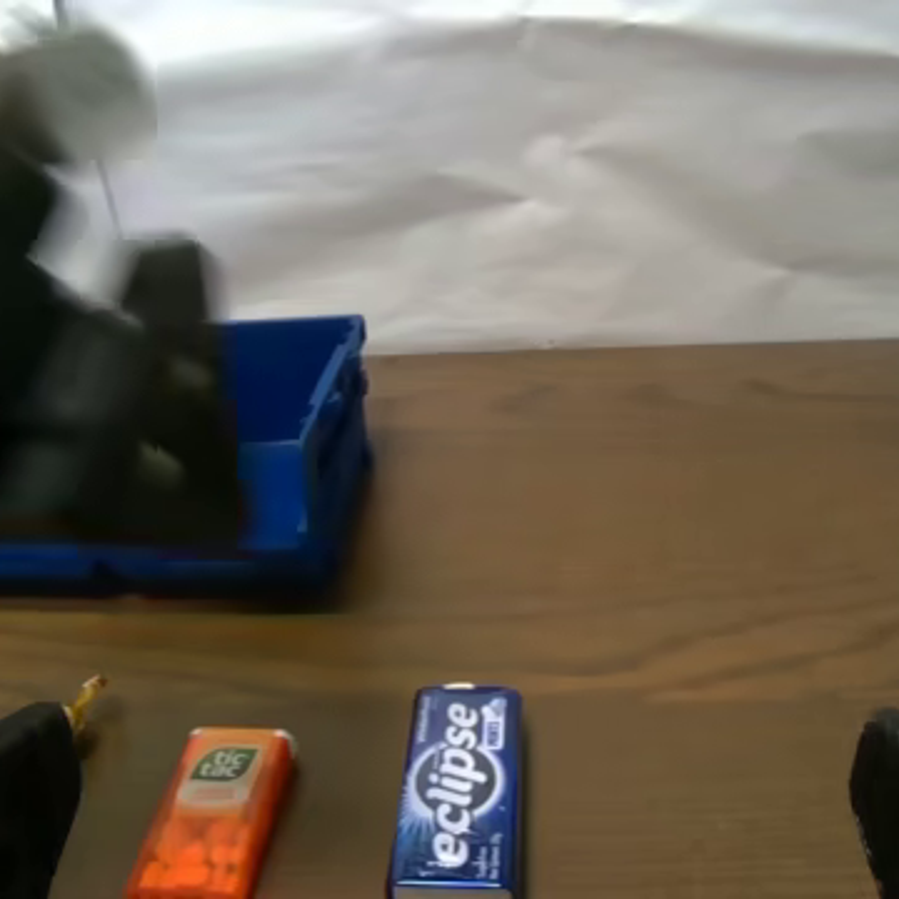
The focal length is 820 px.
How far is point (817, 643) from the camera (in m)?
0.34
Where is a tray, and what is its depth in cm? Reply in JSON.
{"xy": [305, 475], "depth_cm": 35.0}
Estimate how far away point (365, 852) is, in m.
0.27
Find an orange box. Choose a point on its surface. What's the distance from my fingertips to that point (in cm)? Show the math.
Where the fingertips would meet: pixel (474, 708), depth: about 9.9 cm
Orange box: pixel (208, 812), depth: about 26.5 cm
Ahead = object depth - fingertip depth = 26.5 - 9.9 = 16.6 cm
Right of the fingertips: about -8.6 cm
Down from the fingertips: about 8.5 cm
Total distance = sqrt(ahead^2 + right^2 + down^2) = sqrt(16.6^2 + (-8.6)^2 + 8.5^2) = 20.5 cm
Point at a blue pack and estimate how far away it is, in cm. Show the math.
Position in the image: (458, 787)
Edges: (403, 791), (520, 791)
Size in pixels = 520 - 403 = 117 px
Physical size: about 3.7 cm
Distance = focal length * physical size / size in pixels = 820 * 3.7 / 117 = 25.9 cm
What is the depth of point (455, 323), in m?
0.60
